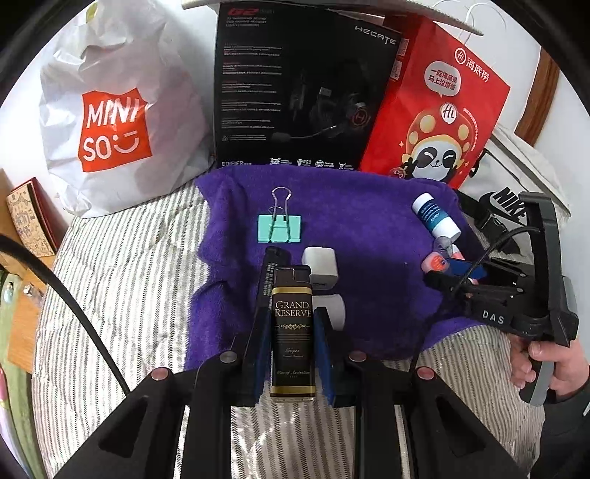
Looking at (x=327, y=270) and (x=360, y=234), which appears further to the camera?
(x=360, y=234)

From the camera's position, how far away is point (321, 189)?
0.266 metres

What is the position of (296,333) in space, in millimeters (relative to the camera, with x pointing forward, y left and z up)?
(112, -3, -40)

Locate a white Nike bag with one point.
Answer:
(509, 199)

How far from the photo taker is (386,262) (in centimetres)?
23.0

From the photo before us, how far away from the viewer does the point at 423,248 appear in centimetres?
25.3

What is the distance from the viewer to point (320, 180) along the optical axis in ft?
0.857

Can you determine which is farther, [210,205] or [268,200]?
[268,200]

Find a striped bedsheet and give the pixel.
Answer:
(129, 276)

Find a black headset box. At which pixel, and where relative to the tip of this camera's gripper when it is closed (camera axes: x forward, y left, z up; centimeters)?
(295,92), offset (8.1, -0.5, 22.3)

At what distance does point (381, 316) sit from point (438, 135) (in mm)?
275

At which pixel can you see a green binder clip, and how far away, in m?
(280,228), 0.220 m

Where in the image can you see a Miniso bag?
[114,125]

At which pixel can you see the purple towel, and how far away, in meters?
(369, 221), 0.264 meters

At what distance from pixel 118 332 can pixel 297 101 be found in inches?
12.04

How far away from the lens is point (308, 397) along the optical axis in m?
0.097

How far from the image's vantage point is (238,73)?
18.0 cm

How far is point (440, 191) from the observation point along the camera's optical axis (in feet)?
0.951

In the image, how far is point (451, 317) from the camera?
0.197m

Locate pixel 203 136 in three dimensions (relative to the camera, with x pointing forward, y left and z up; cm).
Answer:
(24.4, 11.2, 15.1)

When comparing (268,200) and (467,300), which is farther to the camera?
(268,200)

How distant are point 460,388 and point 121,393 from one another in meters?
0.316

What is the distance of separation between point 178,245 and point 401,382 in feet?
0.731
